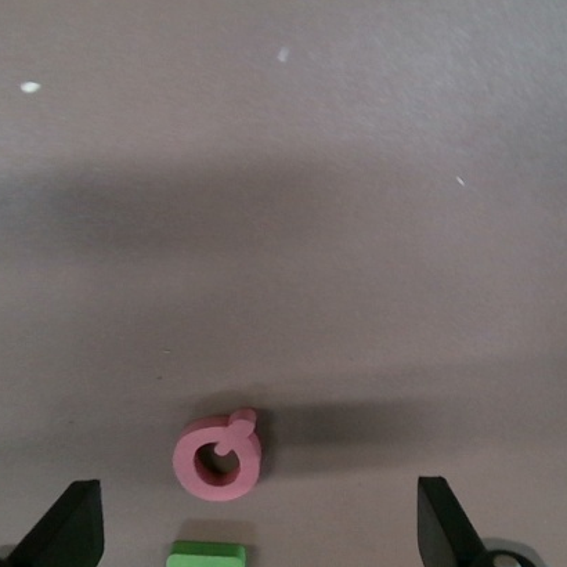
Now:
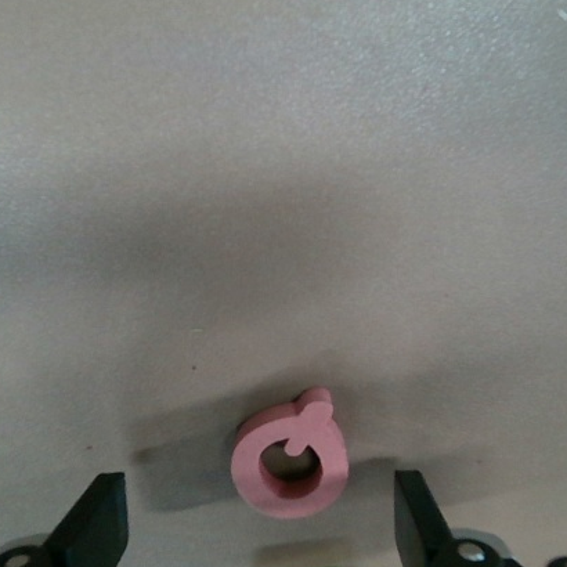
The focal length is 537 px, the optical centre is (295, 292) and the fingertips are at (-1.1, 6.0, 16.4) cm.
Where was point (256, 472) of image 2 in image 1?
[191, 463]
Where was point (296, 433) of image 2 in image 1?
[224, 439]
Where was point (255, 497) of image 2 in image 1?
[187, 481]
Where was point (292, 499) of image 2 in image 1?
[215, 487]
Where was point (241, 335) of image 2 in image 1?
[197, 360]
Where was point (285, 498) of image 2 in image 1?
[210, 485]
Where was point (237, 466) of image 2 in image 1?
[177, 457]
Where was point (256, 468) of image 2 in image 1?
[191, 460]
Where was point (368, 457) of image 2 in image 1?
[277, 464]
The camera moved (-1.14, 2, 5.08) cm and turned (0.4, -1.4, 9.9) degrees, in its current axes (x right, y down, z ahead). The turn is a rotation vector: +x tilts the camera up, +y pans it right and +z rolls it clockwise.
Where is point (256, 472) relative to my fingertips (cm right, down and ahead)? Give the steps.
Same point in image 1: (191, 463)
Lens distortion: small
Without the rotation = (191, 463) rotated by (-0.4, 1.4, -9.9) degrees = (235, 481)
Disparity in x = 235 - 256 = -21 px
Pixels from centre = 235 - 295 = -60 px
Depth = (focal length * move right - pixels from centre * move ahead) / disparity = (537 * (-1.14) - (-60) * 5.08) / (-21) = (-612.18 - (-304.8)) / (-21) = -307.38 / (-21) = 14.6 cm
Right of the camera = (x - centre x) * depth / focal length = (256 - 295) * 14.6 / 537 = -1.1 cm
Down from the camera = (y - centre y) * depth / focal length = (472 - 292) * 14.6 / 537 = 4.9 cm
Offset = (right, down, depth) - fingertips = (-1.1, 4.9, 14.6) - (-1.1, 6.0, 16.4) = (0.0, -1.1, -1.8) cm
Would closing now pinch that exact spot? maybe
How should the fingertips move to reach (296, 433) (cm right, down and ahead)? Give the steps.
Same point in image 1: (224, 439)
Lens distortion: small
Without the rotation = (224, 439) rotated by (-0.4, 1.4, -9.9) degrees = (264, 452)
Disparity in x = 264 - 296 = -32 px
Pixels from centre = 264 - 295 = -31 px
Depth = (focal length * move right - pixels from centre * move ahead) / disparity = (537 * (-1.14) - (-31) * 5.08) / (-32) = (-612.18 - (-157.48)) / (-32) = -454.7 / (-32) = 14.2 cm
Right of the camera = (x - centre x) * depth / focal length = (296 - 295) * 14.2 / 537 = 0.0 cm
Down from the camera = (y - centre y) * depth / focal length = (433 - 292) * 14.2 / 537 = 3.7 cm
Offset = (right, down, depth) - fingertips = (0.0, 3.7, 14.2) - (-1.1, 6.0, 16.4) = (1.1, -2.3, -2.2) cm
Would closing now pinch that exact spot? no
